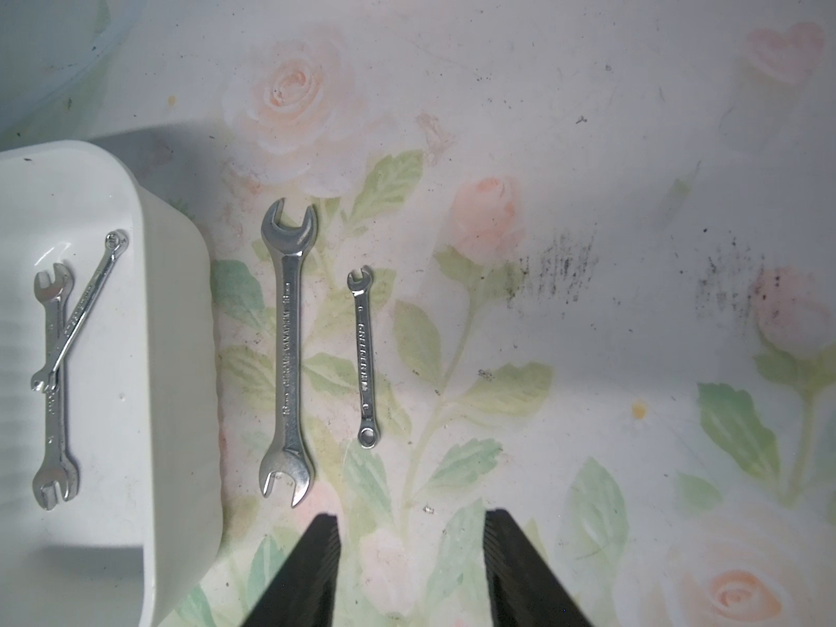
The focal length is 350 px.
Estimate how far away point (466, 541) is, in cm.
19.6
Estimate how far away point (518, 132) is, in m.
0.21
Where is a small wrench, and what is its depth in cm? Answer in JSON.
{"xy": [116, 242], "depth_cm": 24.4}
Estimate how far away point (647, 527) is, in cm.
18.4
